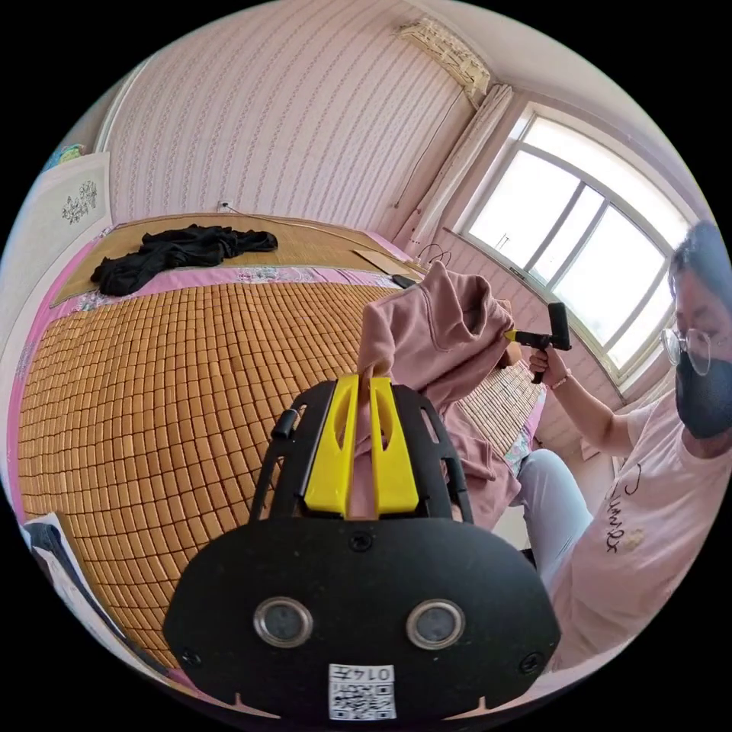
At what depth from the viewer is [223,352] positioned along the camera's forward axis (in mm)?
412

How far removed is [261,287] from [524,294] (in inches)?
75.70

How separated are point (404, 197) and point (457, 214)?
0.540 meters

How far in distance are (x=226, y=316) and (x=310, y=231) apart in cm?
106.2

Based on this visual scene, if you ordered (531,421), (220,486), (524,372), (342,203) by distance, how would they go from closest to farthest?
(220,486) < (531,421) < (524,372) < (342,203)

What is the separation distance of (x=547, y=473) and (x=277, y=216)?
2.105 m

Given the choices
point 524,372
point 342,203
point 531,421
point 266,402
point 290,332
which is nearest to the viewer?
point 266,402

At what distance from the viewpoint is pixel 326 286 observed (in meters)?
0.775

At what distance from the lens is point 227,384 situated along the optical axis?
373 mm

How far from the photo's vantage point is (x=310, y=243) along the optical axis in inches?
41.25

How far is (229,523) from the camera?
0.752 ft

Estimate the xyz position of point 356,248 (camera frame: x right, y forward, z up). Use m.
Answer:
(-0.069, 1.245, 0.808)

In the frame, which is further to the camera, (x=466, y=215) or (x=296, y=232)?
(x=466, y=215)

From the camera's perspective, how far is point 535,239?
1.355 m

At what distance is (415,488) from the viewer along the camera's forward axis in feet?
0.214

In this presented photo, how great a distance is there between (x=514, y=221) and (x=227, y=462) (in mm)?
2538

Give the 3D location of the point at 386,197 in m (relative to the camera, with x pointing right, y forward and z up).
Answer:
(0.181, 1.575, 1.632)

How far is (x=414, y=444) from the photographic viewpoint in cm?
8.0

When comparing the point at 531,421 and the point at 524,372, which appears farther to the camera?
the point at 524,372

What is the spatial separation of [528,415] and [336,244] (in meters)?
1.391

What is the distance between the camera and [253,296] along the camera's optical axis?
575mm

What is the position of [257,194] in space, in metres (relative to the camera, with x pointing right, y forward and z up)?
(-0.765, 1.056, 1.256)

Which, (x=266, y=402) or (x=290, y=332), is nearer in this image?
(x=266, y=402)
